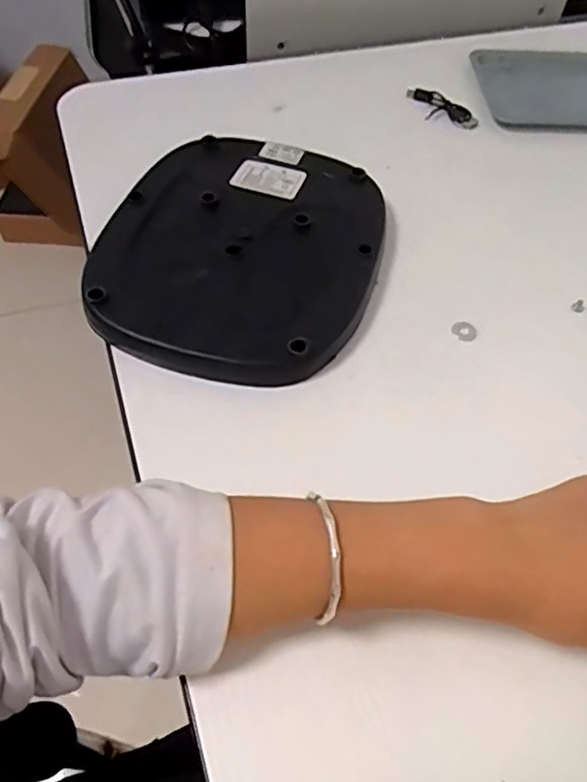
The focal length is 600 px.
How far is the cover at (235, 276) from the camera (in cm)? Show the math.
Opposite edges: (85, 262), (379, 260)
Physical span ≈ 20.2 cm
Span in pixels = √((379 - 85)² + (262 - 260)²) = 294 px
Distance = focal length × physical span / span in pixels = 600 × 20.2 / 294 = 41.2 cm
